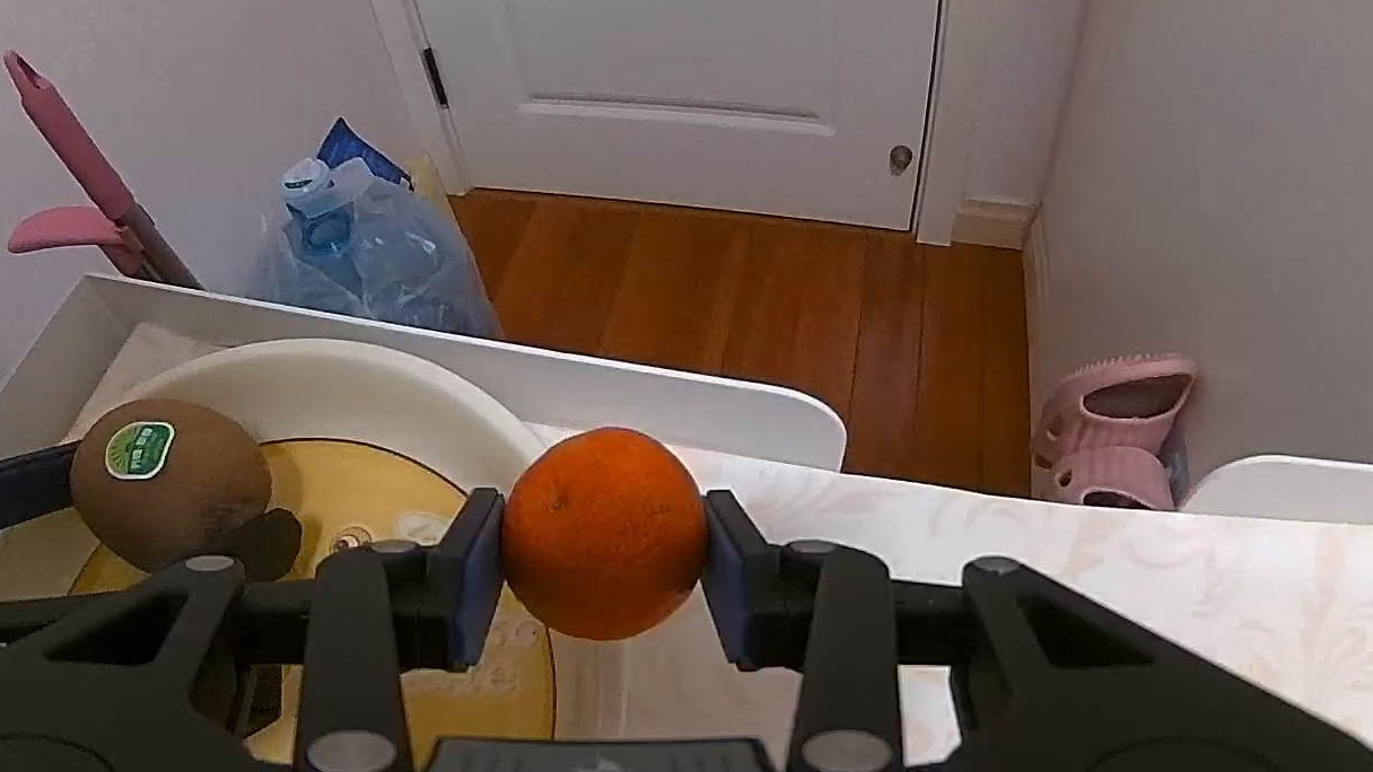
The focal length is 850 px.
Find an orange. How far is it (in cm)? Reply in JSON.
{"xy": [606, 531], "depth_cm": 12.1}
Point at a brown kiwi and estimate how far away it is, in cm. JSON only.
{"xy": [162, 494], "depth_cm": 19.1}
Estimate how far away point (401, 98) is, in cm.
131.6
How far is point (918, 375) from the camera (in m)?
1.107
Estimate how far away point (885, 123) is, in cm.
112.0
